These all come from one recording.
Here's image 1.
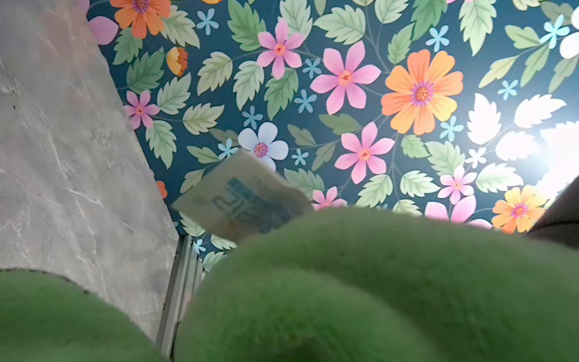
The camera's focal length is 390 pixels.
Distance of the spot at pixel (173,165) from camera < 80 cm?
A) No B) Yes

B

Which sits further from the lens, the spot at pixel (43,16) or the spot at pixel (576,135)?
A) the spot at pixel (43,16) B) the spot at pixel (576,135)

B

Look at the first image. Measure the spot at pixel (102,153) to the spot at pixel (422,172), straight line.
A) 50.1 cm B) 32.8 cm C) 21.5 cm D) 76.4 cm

A

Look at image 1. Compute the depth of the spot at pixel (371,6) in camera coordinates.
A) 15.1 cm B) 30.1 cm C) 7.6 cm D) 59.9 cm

D

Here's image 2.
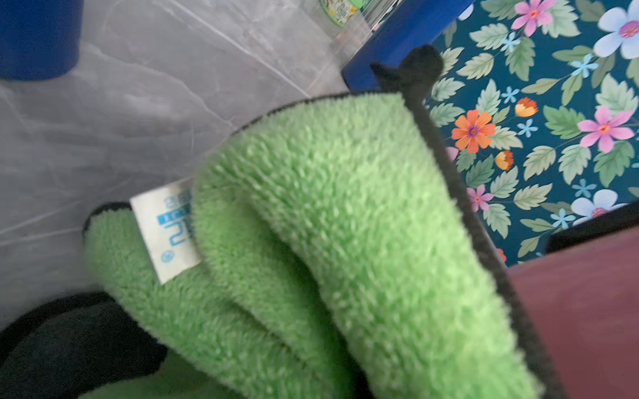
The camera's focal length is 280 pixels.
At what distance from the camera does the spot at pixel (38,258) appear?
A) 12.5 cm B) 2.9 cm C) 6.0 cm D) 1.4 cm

A

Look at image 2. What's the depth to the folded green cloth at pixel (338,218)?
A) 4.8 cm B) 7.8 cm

A

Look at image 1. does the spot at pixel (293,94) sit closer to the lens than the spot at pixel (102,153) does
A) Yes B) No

B

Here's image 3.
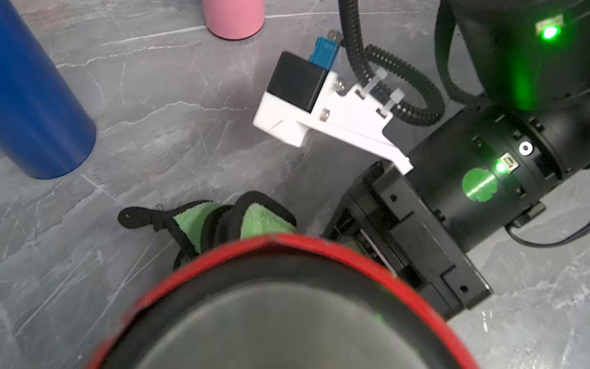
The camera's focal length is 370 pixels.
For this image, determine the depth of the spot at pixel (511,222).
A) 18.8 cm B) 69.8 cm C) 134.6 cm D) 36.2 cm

A

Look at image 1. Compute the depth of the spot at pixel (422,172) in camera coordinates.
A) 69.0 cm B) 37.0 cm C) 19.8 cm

A

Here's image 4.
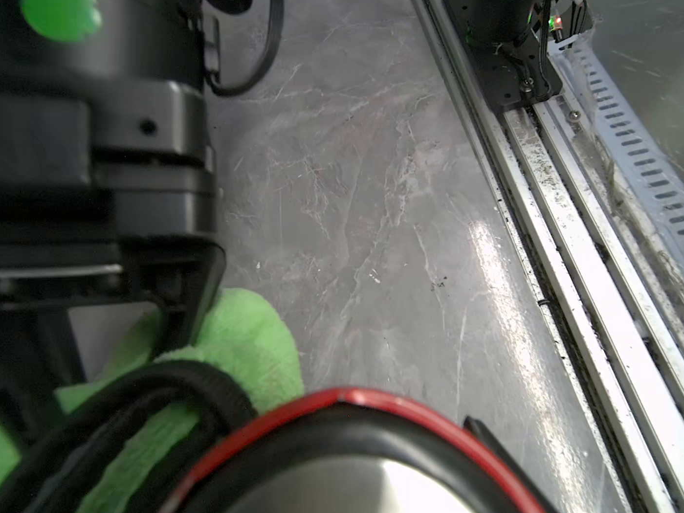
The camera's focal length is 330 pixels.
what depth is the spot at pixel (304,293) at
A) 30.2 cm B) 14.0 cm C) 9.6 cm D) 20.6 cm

A

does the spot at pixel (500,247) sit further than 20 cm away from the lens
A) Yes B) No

A

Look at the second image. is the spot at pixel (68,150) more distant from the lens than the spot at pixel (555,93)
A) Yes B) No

B

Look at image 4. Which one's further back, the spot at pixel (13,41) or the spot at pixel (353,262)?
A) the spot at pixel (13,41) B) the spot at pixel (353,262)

B

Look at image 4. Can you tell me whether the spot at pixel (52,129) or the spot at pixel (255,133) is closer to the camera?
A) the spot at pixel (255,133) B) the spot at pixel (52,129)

B

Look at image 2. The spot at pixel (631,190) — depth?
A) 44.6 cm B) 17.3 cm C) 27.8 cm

A

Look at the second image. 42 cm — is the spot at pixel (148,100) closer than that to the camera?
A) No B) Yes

B

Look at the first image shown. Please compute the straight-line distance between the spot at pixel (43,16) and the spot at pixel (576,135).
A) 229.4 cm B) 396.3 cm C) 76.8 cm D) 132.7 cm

C

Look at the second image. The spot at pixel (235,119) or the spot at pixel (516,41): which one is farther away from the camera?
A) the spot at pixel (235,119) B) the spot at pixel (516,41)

B

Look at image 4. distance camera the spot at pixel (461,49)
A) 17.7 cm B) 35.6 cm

B

